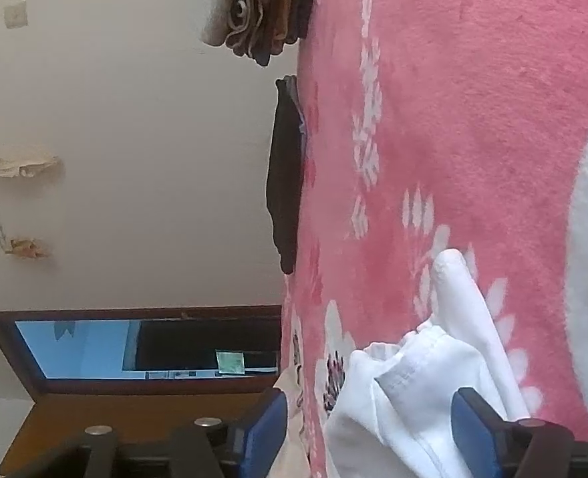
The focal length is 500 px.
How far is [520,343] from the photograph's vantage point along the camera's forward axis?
0.456 ft

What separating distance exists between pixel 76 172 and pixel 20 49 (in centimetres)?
54.6

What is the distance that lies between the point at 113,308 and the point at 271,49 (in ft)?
6.19

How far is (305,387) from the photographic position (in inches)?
30.01

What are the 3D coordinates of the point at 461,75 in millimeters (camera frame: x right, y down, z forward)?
(62, -64, 177)

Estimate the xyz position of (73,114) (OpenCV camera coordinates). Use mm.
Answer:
(-822, -467, 1686)

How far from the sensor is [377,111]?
0.970 ft

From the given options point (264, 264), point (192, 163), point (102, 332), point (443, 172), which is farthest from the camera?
point (102, 332)

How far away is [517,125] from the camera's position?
0.14 metres

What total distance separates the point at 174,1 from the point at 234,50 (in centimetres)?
96.3

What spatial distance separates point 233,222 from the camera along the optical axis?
80.27 inches

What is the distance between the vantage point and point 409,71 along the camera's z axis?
0.772 ft

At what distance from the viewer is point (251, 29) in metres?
0.68

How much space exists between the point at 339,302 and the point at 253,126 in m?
1.39

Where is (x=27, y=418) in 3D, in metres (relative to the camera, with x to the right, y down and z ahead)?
(-1.629, 1.000, 2.548)

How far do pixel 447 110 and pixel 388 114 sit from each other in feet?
0.28

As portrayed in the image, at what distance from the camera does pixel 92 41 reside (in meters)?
1.53

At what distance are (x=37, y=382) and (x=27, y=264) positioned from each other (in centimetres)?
103.2

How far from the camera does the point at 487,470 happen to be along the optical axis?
0.296 ft

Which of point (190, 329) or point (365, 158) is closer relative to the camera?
point (365, 158)

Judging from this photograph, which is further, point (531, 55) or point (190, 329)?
point (190, 329)

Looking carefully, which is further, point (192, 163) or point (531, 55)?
point (192, 163)

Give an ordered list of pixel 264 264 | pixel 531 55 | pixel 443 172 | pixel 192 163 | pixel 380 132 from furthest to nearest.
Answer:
pixel 264 264 → pixel 192 163 → pixel 380 132 → pixel 443 172 → pixel 531 55
